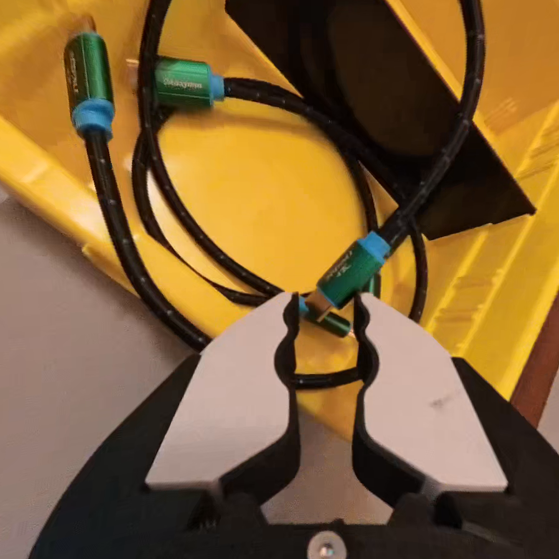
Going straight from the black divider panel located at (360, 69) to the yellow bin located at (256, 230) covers 9.8 centimetres.
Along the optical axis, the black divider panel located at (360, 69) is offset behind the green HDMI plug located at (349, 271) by 5.1 centimetres.
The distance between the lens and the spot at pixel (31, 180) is 12.7 centimetres.
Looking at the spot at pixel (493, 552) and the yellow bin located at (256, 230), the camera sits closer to the spot at pixel (493, 552).
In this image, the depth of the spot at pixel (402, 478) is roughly 6.0 centimetres.
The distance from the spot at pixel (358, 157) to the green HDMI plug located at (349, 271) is 11.5 centimetres.
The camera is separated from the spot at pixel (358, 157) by 21.7 centimetres.
